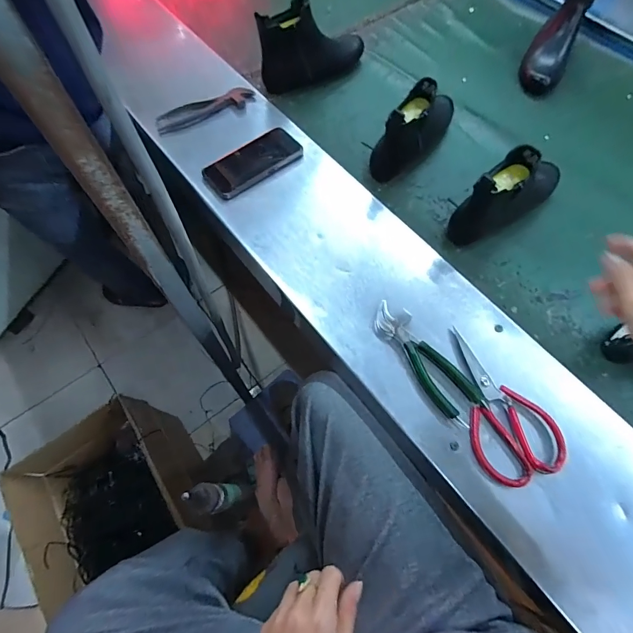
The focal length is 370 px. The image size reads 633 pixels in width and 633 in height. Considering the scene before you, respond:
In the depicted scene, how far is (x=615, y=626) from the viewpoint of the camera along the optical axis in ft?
1.256

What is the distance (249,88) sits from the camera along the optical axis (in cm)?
72.4

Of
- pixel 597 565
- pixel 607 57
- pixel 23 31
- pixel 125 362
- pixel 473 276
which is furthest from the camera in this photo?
pixel 125 362

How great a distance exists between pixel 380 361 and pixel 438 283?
0.155 meters

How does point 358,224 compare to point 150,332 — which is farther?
point 150,332

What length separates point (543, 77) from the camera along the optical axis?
2.544 ft

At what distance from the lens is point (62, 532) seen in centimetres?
88.8

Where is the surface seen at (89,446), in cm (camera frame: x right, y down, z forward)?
(-57.4, 32.8, 92.5)

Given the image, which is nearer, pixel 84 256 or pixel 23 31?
pixel 23 31

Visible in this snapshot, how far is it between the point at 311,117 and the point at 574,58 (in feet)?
2.030

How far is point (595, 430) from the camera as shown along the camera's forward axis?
46.4 centimetres

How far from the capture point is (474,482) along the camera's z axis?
1.446ft

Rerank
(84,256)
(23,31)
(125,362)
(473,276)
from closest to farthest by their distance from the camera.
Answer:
(23,31) → (473,276) → (84,256) → (125,362)

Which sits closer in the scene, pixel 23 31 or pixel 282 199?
pixel 23 31

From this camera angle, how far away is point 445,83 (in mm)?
786

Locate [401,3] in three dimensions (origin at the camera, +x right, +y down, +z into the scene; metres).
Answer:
(0.211, -0.782, 0.913)

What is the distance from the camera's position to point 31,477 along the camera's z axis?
85.7 cm

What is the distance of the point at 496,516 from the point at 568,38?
923mm

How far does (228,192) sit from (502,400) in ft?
1.737

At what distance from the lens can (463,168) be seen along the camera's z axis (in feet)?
2.297

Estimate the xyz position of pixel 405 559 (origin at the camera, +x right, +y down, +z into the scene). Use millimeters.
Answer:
(103, 281, 422)

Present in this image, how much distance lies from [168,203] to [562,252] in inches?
24.46

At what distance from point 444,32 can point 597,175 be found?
20.15 inches
